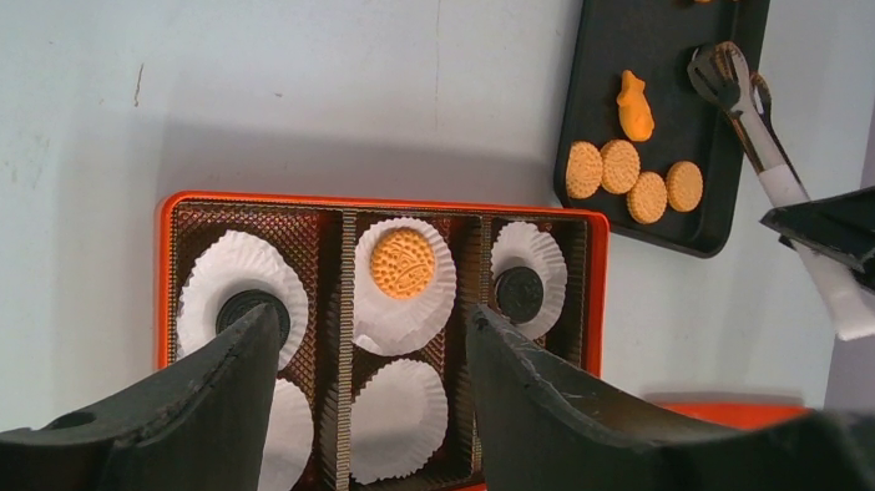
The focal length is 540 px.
[request] Which one's closer to the fingers, the round orange cookie seen at (x=401, y=258) or the dark round cookie seen at (x=519, y=286)? Answer in a sentence.
[reply] Checking the round orange cookie seen at (x=401, y=258) against the dark round cookie seen at (x=519, y=286), the one nearer my gripper is the round orange cookie.
